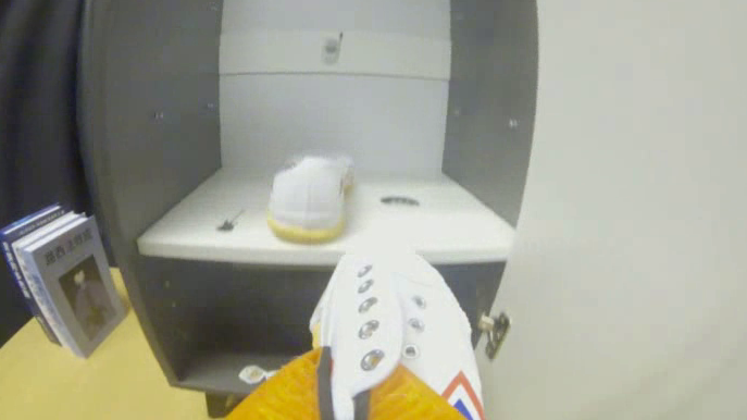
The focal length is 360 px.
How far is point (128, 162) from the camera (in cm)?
25.8
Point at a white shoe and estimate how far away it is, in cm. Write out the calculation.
Position in the image: (310, 189)
Opposite edges: (271, 197), (345, 200)
Span in the image = √((345 − 271)² + (200 − 197)²) = 74 px
Actual span ≈ 5.6 cm
Depth = focal length × actual span / span in the image = 360 × 5.6 / 74 = 27.2 cm
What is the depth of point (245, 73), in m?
0.475
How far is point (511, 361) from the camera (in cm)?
26.8
